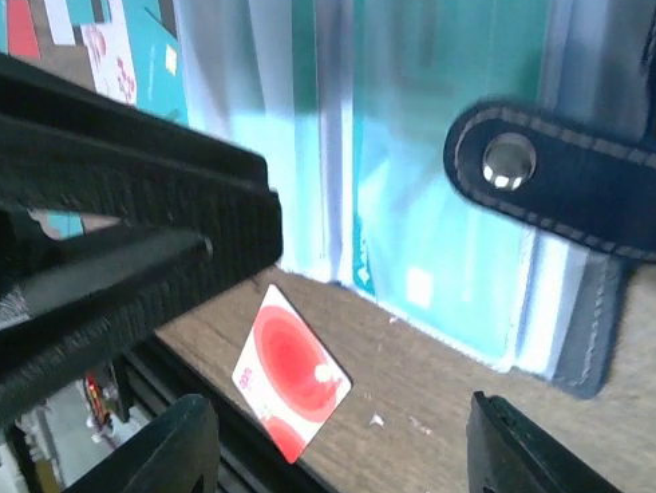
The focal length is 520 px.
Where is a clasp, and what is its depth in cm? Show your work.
Pixel: (508, 161)
Opposite edges: (552, 233), (585, 123)
Apparent size = √((585 − 552)² + (233 − 123)²) = 115 px
Real size ≈ 2.0 cm
Distance = focal length × real size / apparent size = 520 × 2.0 / 115 = 9.0 cm
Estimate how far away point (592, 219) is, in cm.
9.2
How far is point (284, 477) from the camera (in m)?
0.28
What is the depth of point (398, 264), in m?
0.15
